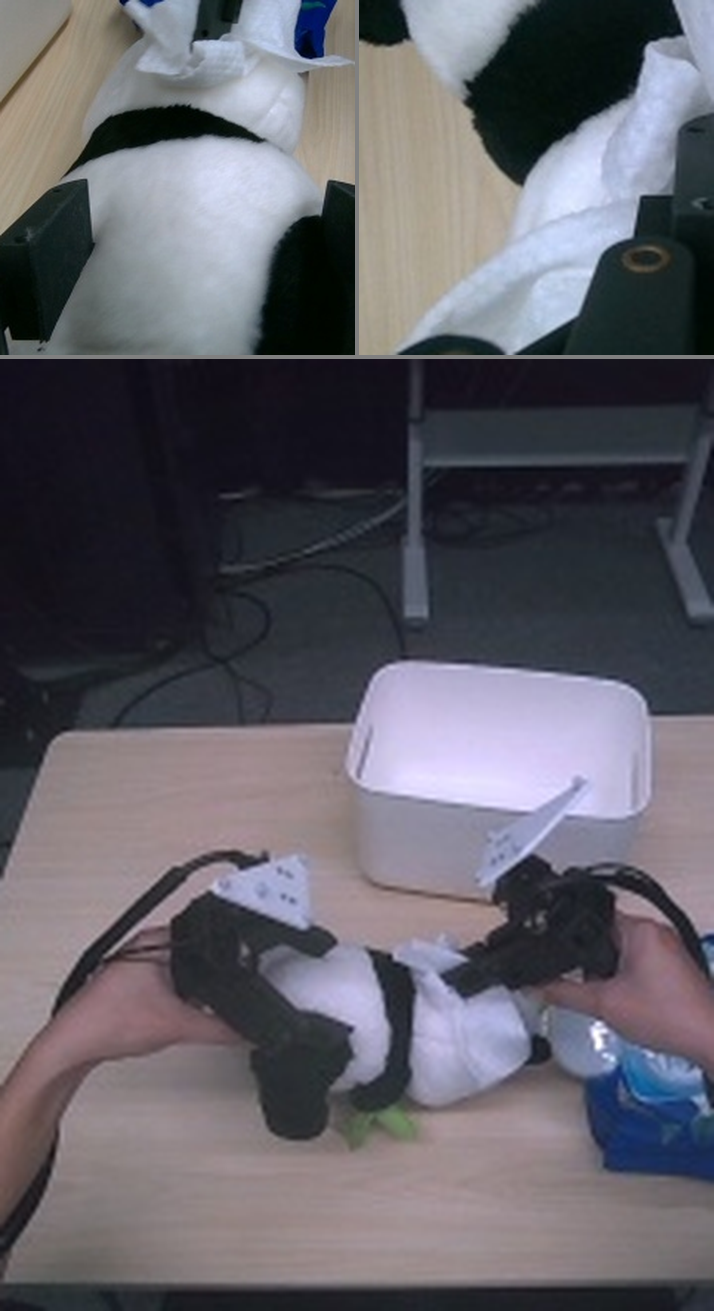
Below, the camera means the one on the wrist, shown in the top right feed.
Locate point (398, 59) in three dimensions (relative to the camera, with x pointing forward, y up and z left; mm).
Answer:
(310, 58, 64)

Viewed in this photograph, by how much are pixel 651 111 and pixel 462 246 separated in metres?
0.176

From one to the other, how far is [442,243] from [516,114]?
0.124m

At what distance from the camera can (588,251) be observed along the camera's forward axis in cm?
10.6

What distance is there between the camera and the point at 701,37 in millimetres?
84

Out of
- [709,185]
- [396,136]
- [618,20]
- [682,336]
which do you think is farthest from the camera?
[396,136]

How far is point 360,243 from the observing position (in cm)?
28.4

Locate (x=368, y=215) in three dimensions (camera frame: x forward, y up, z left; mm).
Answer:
(287, -15, 69)

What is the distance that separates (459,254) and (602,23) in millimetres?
150

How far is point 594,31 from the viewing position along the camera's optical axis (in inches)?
5.41

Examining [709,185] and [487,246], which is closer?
[709,185]

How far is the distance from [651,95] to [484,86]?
0.066 metres

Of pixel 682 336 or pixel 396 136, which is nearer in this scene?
pixel 682 336

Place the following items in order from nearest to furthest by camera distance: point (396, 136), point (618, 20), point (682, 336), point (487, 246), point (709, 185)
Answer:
point (682, 336) → point (709, 185) → point (618, 20) → point (487, 246) → point (396, 136)

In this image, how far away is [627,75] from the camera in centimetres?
14.3

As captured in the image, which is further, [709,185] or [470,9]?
[470,9]

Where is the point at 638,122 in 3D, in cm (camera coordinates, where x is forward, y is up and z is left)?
(10.2, 0.9, -1.7)

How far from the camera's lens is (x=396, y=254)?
0.275m

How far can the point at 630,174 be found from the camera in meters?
0.105

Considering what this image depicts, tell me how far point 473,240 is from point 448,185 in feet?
0.094

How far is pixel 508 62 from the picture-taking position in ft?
0.483

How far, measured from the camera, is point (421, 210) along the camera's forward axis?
0.277m

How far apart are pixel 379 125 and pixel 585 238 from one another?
21.3cm
